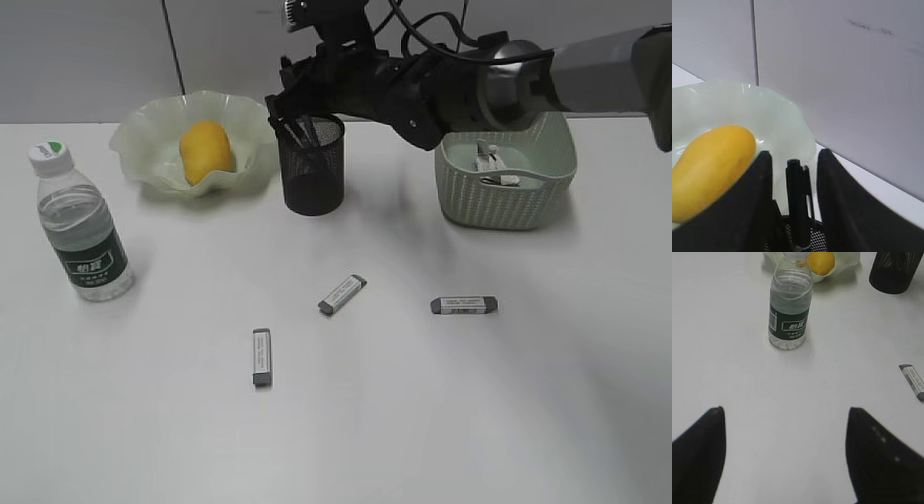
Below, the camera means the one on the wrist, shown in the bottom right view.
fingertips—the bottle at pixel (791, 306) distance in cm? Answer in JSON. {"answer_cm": 29.0}
